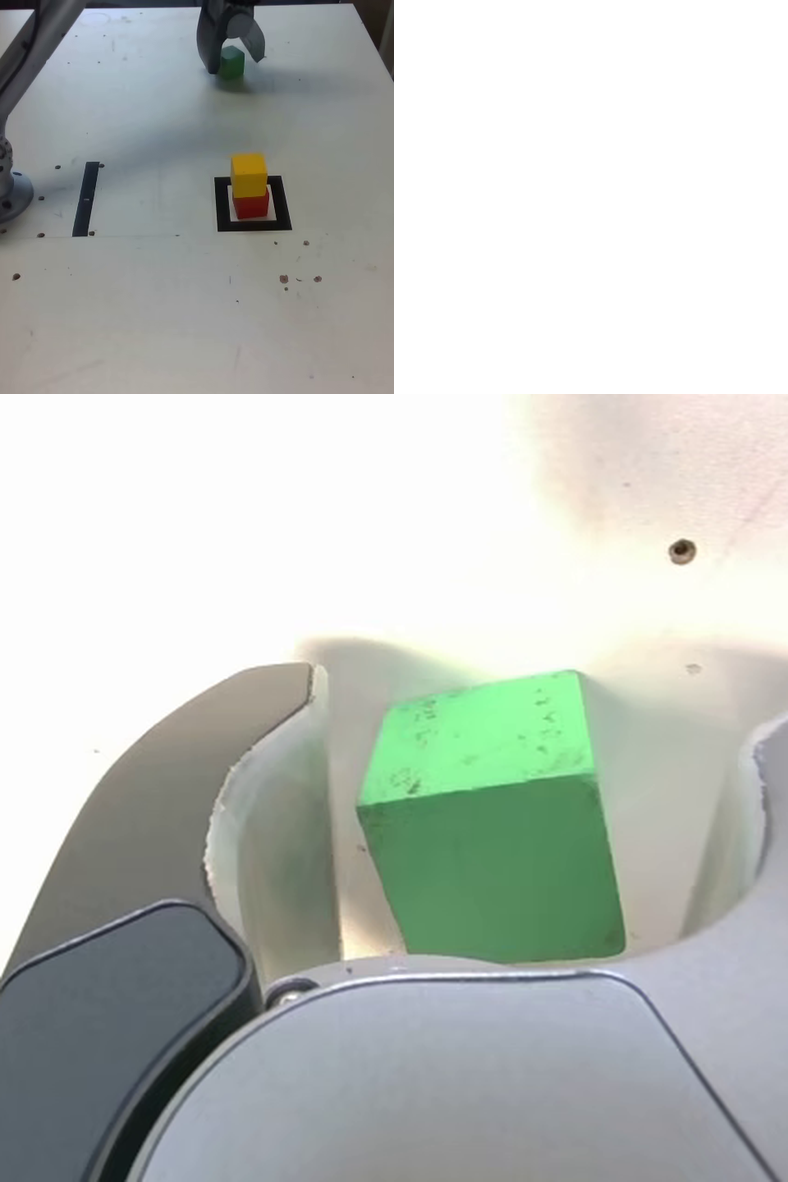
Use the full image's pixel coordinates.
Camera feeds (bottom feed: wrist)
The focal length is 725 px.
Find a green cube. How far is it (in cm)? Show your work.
Pixel: (496, 822)
Edge pixels: (370, 851), (601, 810)
Apparent span = √((601 − 370)² + (851 − 810)²) = 235 px
Real span ≈ 3.8 cm
Depth = focal length × real span ÷ apparent span = 725 × 3.8 ÷ 235 = 11.7 cm
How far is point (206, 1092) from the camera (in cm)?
5.5
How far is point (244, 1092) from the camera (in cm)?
5.4
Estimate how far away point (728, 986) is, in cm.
5.7
